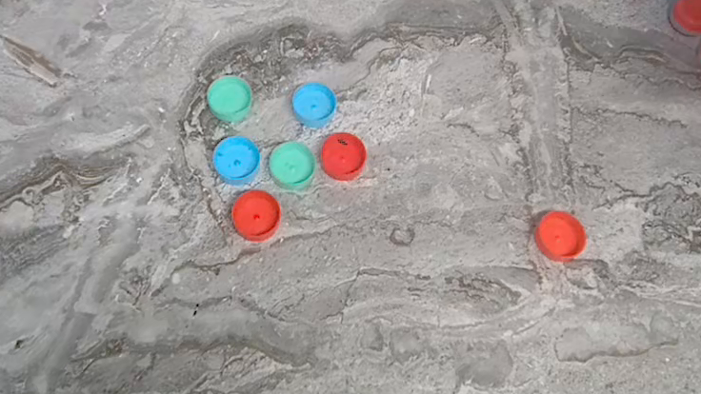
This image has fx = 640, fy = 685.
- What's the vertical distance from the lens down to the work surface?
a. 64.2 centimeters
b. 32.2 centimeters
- b.
